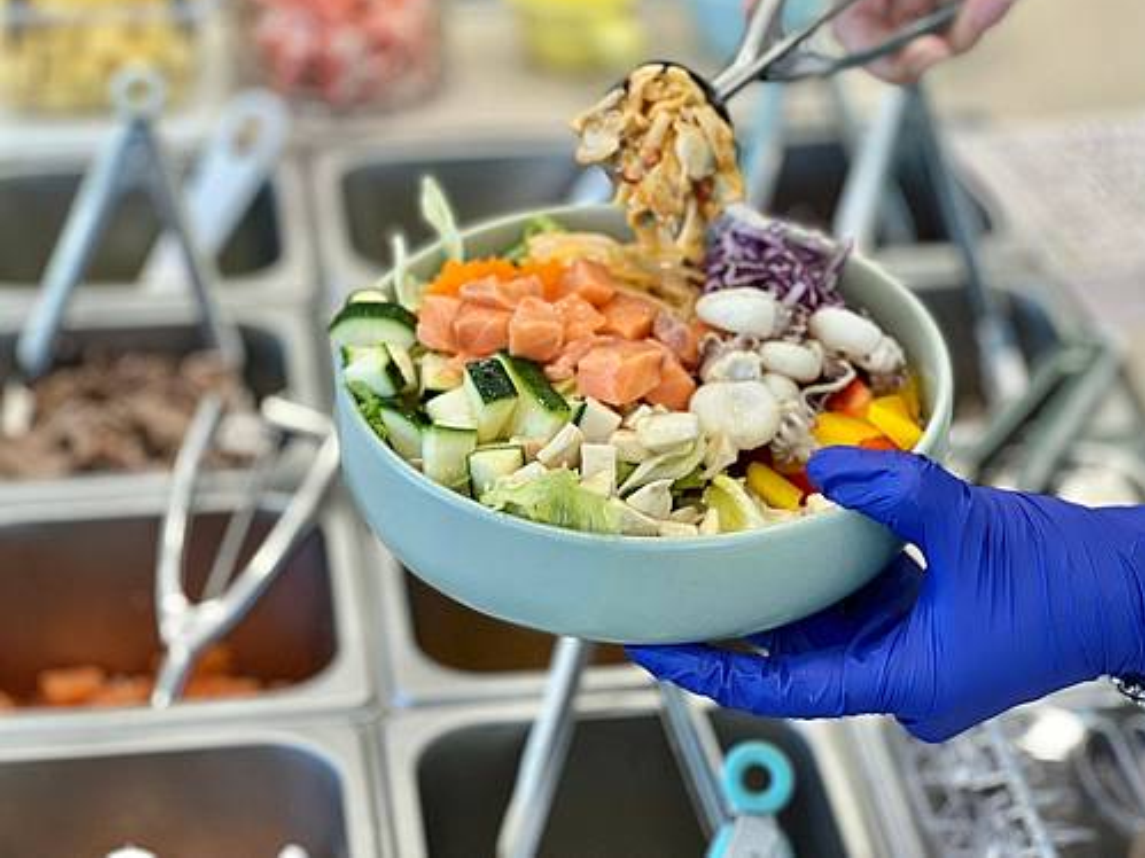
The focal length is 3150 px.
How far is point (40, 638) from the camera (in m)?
1.476
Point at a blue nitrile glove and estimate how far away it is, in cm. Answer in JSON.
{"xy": [980, 604], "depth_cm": 108.9}
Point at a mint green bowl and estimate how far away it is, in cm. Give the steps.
Position in the image: (636, 565)
Opposite edges: (379, 537), (939, 455)
Size in pixels = √((939 - 379)² + (537 - 455)²) = 566 px
Physical size ≈ 19.1 cm
Distance from the camera = focal length × physical size / size in pixels = 3150 × 19.1 / 566 = 106.3 cm
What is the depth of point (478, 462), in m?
1.064
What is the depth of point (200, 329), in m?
1.584
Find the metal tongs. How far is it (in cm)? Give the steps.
Position in the image: (271, 551)
Opposite edges: (152, 705), (290, 402)
Size in pixels = √((290 - 152)² + (705 - 402)²) = 333 px
Physical size ≈ 14.6 cm
Distance from the camera = focal length × physical size / size in pixels = 3150 × 14.6 / 333 = 138.1 cm
